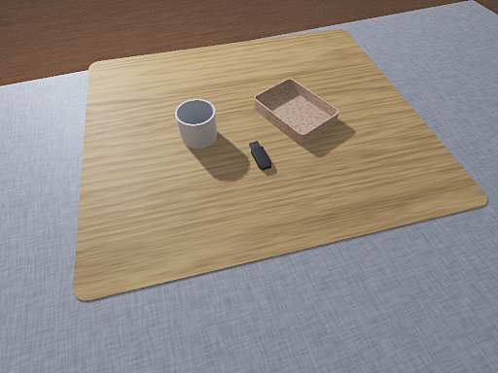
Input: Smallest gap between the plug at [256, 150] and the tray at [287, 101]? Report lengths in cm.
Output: 4
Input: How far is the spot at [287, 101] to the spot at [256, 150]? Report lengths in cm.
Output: 11
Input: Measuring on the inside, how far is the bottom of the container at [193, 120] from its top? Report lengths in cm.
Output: 3
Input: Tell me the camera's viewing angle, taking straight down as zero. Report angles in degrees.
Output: 37
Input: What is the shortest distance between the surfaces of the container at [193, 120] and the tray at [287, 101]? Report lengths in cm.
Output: 7
